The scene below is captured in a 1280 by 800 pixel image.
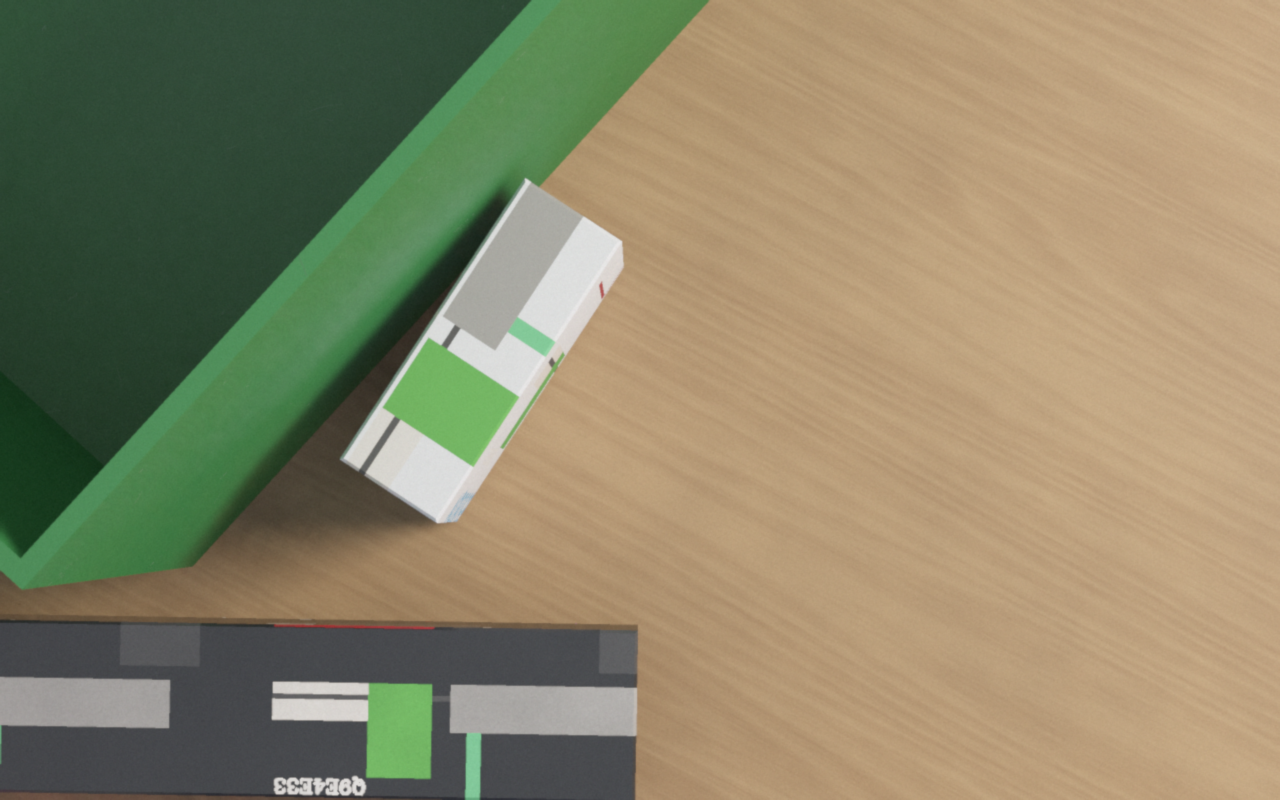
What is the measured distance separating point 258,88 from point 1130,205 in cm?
24.3

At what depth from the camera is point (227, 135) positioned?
2.610ft

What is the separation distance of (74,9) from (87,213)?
0.06 metres

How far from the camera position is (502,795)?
754mm

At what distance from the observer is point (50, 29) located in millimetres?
797

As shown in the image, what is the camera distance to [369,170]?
79.5 centimetres

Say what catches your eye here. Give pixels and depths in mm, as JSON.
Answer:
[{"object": "box", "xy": [486, 354], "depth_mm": 717}]

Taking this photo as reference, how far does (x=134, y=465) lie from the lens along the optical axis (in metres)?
0.57

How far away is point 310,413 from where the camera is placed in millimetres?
753

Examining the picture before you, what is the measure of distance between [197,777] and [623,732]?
0.11 meters

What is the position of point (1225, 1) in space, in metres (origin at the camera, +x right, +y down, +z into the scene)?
(0.162, -0.110, 0.800)

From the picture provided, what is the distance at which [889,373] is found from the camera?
79.6 cm

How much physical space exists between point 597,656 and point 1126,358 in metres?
0.17

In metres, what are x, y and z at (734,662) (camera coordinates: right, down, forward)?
(0.026, 0.072, 0.793)

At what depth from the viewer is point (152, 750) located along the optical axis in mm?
755
